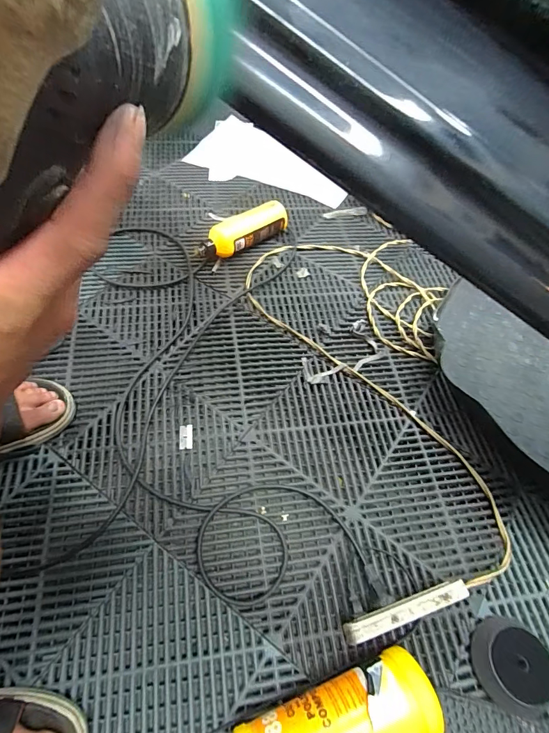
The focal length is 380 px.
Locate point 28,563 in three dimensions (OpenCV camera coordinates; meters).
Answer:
(-0.310, 0.249, 0.464)

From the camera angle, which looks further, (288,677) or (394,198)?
(288,677)

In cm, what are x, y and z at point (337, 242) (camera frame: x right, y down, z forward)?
(13.6, -26.9, 84.7)

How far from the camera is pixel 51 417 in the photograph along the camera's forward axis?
1.778 ft

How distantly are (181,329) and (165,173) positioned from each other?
1.499 feet

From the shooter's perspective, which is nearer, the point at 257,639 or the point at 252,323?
the point at 257,639

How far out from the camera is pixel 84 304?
695mm

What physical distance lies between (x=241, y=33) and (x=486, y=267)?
149mm

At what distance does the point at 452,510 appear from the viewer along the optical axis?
0.546 m

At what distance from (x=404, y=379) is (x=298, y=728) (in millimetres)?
499

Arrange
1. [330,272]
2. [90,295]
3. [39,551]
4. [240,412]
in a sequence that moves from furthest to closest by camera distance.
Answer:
[330,272] > [90,295] > [240,412] > [39,551]

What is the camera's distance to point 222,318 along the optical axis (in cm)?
70.8

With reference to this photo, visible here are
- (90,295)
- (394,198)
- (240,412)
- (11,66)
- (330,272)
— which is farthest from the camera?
(330,272)

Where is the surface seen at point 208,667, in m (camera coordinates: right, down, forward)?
(-0.077, 0.354, 0.428)

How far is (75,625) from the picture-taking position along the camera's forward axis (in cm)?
43.8

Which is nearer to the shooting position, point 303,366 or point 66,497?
point 66,497

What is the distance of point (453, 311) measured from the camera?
2.410 ft

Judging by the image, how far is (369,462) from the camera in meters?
0.584

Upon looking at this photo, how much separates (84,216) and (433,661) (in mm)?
567

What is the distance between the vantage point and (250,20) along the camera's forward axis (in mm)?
170

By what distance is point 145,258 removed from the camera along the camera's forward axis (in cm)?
77.0

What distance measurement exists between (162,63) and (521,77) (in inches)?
6.20

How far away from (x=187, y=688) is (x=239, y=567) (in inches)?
5.43
